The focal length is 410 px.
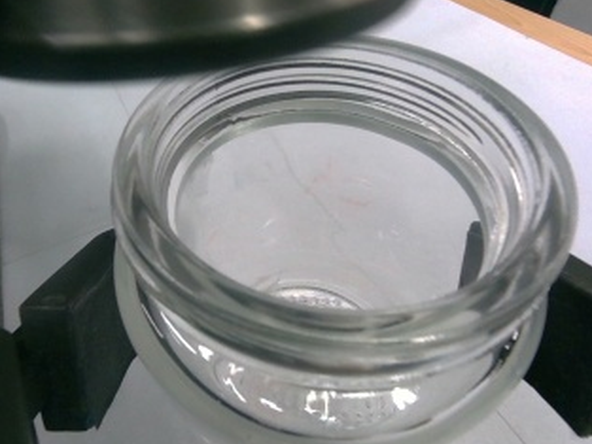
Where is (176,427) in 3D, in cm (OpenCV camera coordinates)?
(-5.4, 9.3, 18.2)

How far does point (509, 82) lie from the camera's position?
372 mm

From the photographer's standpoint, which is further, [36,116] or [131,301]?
[36,116]

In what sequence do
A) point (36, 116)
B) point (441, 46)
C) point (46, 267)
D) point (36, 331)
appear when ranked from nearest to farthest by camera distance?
1. point (36, 331)
2. point (46, 267)
3. point (36, 116)
4. point (441, 46)

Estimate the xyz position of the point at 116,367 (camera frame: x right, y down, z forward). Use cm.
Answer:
(-3.4, 2.8, 7.6)

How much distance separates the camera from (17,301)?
22.5 centimetres

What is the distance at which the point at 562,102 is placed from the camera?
1.152ft

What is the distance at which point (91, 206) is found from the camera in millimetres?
273

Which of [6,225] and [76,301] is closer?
[76,301]

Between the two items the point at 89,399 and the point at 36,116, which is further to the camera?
the point at 36,116

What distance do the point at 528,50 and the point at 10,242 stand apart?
0.474 metres

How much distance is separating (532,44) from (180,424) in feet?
1.495

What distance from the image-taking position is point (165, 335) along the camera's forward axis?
0.231ft

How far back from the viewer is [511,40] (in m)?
0.423

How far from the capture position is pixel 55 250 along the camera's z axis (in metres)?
0.249

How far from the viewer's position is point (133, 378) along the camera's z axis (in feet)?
0.646

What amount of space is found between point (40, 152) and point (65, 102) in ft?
0.225

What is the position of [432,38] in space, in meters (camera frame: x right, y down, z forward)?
(0.140, -0.189, 0.428)

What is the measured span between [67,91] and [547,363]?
1.356 ft

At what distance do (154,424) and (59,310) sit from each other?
0.485 feet

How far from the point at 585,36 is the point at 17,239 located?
576 mm

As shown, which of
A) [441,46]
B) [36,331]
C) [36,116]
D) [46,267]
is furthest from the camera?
[441,46]

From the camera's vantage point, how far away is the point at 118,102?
1.165 feet
